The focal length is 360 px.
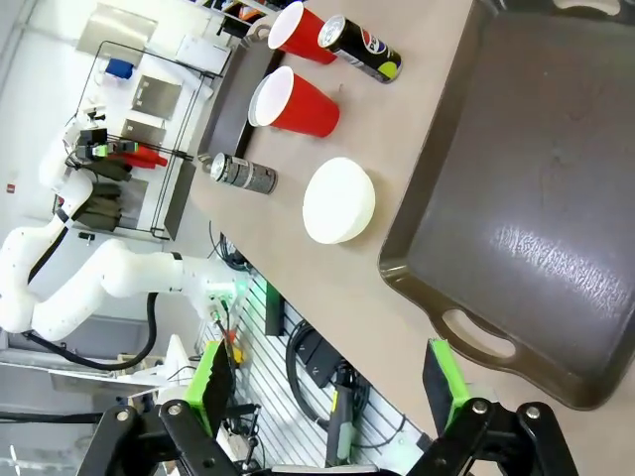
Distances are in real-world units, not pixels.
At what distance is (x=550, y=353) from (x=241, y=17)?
3.727 m

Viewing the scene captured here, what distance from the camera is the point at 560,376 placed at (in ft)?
0.822

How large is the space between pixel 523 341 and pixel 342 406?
15.13 inches

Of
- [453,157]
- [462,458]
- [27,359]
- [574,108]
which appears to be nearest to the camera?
[462,458]

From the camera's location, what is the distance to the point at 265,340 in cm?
88.3

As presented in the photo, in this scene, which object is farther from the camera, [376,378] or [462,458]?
[376,378]

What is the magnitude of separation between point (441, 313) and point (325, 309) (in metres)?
0.200

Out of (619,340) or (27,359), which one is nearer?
(619,340)

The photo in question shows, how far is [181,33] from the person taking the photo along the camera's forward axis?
3.570 m

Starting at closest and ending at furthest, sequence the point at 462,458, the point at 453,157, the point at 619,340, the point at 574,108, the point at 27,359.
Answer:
the point at 462,458 → the point at 619,340 → the point at 574,108 → the point at 453,157 → the point at 27,359

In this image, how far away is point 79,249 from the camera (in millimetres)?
3573

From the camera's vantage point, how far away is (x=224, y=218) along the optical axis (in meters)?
0.831

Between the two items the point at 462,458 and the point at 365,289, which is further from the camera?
the point at 365,289

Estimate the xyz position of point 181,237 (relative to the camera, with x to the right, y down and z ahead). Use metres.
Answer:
(-1.620, -0.098, 3.924)

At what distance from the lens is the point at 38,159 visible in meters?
3.139

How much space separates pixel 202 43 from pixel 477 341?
14.971 ft

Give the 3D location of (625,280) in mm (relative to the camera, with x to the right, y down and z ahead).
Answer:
(251, 28, 222)

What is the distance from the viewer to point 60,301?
751 millimetres

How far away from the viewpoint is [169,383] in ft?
3.406

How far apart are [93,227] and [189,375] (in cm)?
334.9

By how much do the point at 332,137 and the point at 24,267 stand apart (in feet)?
2.771

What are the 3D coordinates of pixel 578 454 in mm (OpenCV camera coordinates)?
(226, 184, 220)

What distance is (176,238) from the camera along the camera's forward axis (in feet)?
13.218
